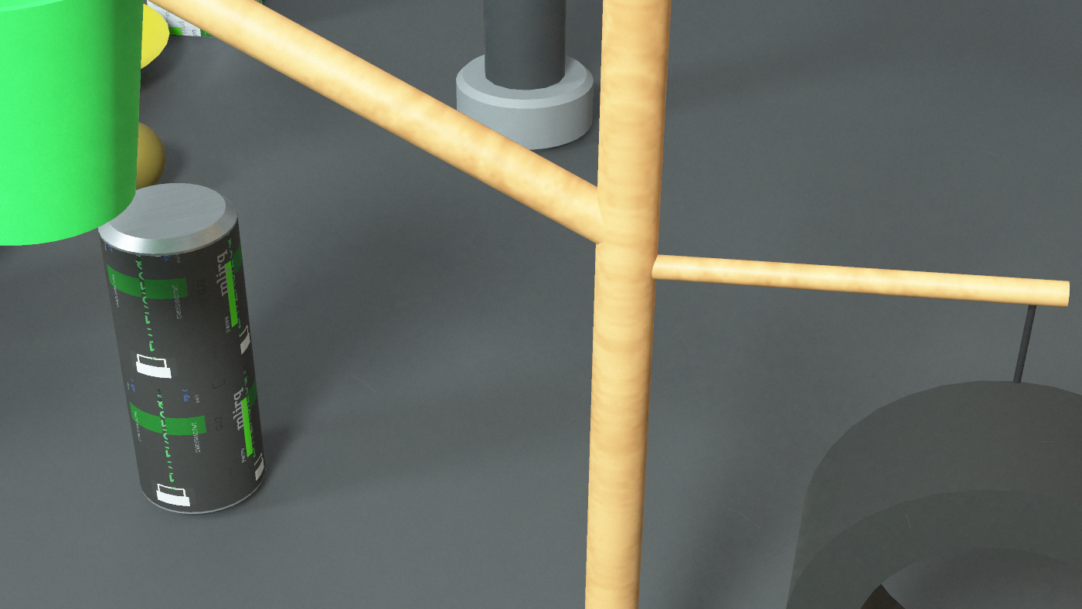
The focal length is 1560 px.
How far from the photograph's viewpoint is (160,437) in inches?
24.92

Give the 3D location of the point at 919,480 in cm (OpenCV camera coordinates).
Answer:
(9.6, 4.4, 39.5)

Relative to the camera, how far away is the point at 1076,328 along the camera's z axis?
30.89 inches

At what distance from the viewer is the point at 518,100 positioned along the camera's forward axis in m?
0.93

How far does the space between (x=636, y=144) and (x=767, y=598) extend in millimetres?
277

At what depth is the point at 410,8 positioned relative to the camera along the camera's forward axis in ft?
3.74

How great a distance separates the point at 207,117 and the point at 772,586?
0.52 meters

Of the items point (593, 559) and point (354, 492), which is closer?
point (593, 559)

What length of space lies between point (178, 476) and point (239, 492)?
0.03m

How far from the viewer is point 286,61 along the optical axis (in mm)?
411

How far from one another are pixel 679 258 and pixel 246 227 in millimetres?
487

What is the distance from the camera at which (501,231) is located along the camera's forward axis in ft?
2.83

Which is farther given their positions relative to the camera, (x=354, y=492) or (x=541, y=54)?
(x=541, y=54)

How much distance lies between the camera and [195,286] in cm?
59.7

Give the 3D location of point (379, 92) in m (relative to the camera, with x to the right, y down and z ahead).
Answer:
(-0.043, -0.056, 0.412)

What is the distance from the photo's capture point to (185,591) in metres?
0.62

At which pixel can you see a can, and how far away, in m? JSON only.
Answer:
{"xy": [185, 347], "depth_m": 0.609}

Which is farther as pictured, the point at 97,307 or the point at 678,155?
the point at 678,155
